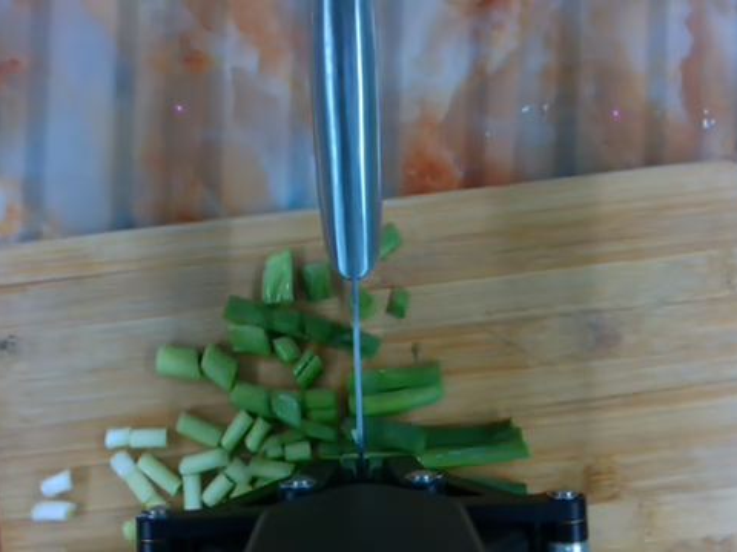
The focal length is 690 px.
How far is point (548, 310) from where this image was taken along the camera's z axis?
0.977 ft

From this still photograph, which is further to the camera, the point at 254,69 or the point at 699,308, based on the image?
the point at 254,69

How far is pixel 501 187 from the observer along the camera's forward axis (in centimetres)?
30.0

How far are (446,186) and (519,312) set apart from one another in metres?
0.066

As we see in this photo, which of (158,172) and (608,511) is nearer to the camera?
(608,511)

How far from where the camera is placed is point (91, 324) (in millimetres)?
300

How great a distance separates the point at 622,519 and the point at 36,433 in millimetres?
254

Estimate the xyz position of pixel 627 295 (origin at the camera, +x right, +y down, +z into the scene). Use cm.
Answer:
(11.1, 0.8, 29.7)

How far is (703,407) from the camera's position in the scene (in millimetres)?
296

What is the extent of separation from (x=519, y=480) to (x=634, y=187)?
13.5 centimetres

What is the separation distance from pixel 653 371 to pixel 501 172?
0.109 m

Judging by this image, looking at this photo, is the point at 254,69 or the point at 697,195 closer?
the point at 697,195

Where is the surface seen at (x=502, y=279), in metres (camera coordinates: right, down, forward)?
(0.058, 0.002, 0.298)

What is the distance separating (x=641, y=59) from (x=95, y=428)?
0.956 ft

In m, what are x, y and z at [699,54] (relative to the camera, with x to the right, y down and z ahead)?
(0.149, -0.100, 0.316)

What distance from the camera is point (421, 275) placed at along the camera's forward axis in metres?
0.299

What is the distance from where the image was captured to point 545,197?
0.299 m

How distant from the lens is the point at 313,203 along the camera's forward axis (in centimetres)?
31.6

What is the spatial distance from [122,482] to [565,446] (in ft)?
0.626

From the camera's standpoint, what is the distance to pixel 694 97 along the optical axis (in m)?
0.315

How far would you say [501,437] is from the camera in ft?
0.960
